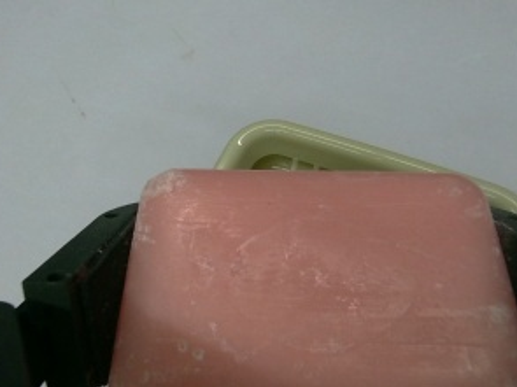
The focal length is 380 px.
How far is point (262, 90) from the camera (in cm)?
21.1
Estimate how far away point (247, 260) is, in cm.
6.9
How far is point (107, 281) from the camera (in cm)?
7.2
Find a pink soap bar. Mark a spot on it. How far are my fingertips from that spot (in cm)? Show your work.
Where the fingertips would meet: at (304, 232), depth: about 11.2 cm
Pink soap bar: at (319, 300), depth: about 6.6 cm
Forward = object depth - fingertip depth = 6.6 - 11.2 = -4.6 cm
Right of the fingertips: about -0.1 cm
Down from the fingertips: about 0.9 cm
Distance = sqrt(forward^2 + right^2 + down^2) = sqrt((-4.6)^2 + (-0.1)^2 + 0.9^2) = 4.7 cm
